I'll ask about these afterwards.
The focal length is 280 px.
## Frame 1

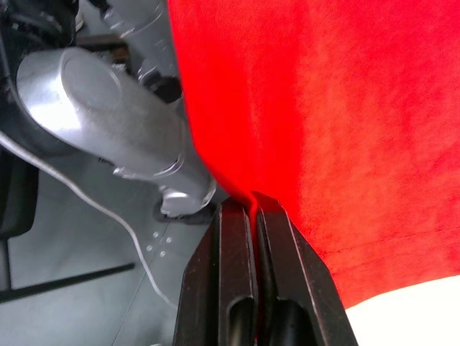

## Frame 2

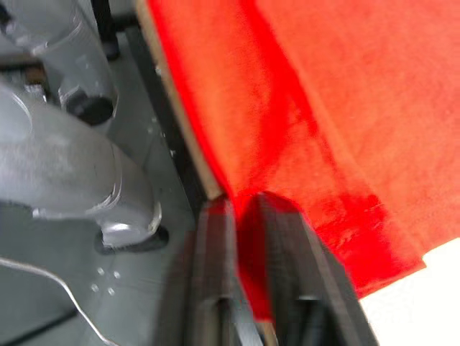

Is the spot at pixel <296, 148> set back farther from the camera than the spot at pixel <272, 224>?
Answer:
Yes
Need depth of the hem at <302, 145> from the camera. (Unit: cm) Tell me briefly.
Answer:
10.5 centimetres from the camera.
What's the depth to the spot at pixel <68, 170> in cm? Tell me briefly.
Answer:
27.4 centimetres from the camera.
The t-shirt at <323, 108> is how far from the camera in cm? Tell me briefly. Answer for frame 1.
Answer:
Around 10.8 centimetres.
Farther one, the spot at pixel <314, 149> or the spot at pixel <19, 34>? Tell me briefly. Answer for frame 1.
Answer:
The spot at pixel <19, 34> is deeper.
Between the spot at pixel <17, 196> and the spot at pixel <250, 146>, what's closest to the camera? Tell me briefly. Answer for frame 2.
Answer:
The spot at pixel <250, 146> is closer to the camera.
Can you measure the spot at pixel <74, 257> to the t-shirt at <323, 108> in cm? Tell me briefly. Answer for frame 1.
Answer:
Somewhere around 98.0 centimetres.
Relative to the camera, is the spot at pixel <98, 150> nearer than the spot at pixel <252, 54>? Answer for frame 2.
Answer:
No
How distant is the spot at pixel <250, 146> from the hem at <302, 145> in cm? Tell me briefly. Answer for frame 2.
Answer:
Around 1.9 centimetres.
